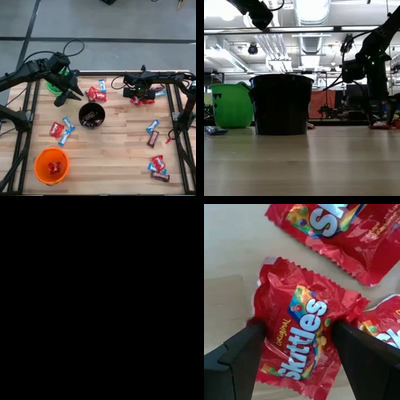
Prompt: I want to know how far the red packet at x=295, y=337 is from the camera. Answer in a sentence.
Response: It's roughly 9.8cm from the lens.

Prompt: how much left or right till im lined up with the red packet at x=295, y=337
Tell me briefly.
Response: Around 0.5cm left.

